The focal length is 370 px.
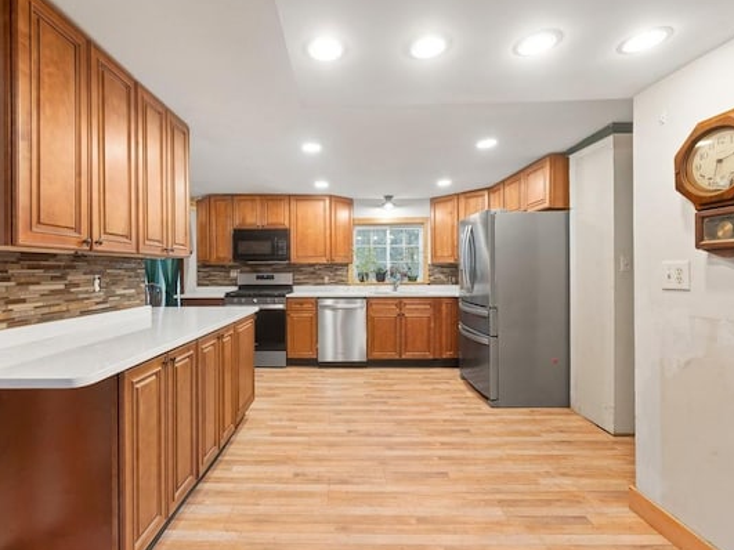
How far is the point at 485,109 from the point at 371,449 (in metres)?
2.29

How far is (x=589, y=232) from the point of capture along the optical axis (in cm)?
304

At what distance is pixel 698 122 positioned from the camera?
1.63 metres

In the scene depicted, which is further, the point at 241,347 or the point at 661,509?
the point at 241,347

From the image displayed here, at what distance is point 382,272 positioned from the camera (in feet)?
17.1

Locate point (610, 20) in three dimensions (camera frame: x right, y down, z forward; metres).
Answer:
(0.83, -0.88, 1.36)

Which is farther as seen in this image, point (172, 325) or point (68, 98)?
point (172, 325)

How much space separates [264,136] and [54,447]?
226cm

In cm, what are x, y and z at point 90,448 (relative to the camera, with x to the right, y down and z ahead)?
(-93, 58, 119)

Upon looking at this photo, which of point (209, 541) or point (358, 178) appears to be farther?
point (358, 178)

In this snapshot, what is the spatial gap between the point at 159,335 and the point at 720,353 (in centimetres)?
236

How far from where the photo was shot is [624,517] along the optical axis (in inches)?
73.3

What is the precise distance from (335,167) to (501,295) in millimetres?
1948

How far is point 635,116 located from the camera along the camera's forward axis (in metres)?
1.98

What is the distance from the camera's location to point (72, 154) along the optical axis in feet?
4.74

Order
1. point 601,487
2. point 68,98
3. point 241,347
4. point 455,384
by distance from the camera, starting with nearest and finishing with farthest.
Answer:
point 68,98
point 601,487
point 241,347
point 455,384

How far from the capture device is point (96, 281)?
2.04 meters

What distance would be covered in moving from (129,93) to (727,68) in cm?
259

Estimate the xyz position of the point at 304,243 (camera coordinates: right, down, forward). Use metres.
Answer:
(-0.83, -0.41, 4.84)

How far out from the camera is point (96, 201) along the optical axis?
1.59 metres

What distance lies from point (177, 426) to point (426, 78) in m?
1.94

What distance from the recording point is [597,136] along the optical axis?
2874 millimetres

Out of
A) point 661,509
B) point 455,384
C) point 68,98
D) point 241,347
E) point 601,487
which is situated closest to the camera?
point 68,98
